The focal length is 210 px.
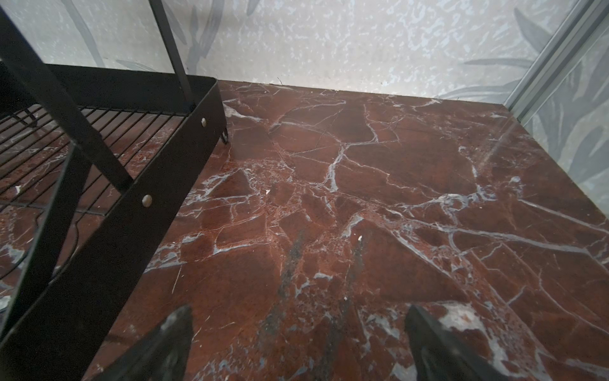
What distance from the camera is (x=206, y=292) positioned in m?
0.16

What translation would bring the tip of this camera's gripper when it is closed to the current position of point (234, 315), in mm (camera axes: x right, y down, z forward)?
(-43, 32, 60)

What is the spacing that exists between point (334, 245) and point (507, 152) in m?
0.27

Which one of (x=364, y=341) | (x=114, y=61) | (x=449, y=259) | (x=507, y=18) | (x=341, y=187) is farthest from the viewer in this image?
(x=114, y=61)

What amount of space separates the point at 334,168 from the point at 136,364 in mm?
222

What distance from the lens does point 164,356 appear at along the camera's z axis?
0.07 m

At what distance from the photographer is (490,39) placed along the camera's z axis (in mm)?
331

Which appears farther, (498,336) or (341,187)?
(341,187)

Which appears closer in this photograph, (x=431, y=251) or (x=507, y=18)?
(x=431, y=251)

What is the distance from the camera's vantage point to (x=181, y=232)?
196mm

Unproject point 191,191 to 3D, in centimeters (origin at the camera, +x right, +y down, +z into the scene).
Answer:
(-11.1, -0.1, 22.7)

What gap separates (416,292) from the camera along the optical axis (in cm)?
16.5

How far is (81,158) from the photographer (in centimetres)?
11.2

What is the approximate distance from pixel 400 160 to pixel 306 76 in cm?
24.7

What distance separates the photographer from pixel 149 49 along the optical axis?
16.55 inches

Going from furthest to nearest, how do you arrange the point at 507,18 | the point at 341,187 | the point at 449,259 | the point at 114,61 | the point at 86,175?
the point at 114,61 > the point at 507,18 > the point at 341,187 > the point at 449,259 > the point at 86,175

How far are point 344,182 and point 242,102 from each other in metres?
0.22

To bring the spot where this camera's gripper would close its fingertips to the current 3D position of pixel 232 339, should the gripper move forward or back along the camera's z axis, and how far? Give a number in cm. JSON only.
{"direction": "forward", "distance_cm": 5.0}

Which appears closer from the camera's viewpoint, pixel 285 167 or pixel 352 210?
pixel 352 210

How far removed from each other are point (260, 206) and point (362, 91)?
1.050ft

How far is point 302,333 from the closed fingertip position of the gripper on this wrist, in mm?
66

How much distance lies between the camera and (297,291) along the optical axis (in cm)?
16.4

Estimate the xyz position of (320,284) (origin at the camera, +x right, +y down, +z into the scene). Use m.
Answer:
(0.019, 0.068, 0.167)

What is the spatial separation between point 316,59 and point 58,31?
512mm

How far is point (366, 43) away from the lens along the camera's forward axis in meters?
0.36

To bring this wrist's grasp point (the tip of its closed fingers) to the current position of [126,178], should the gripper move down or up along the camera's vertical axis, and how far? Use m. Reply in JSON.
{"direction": "up", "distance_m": 0.059}

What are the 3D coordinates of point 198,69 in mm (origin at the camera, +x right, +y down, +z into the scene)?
(-197, -231, 432)
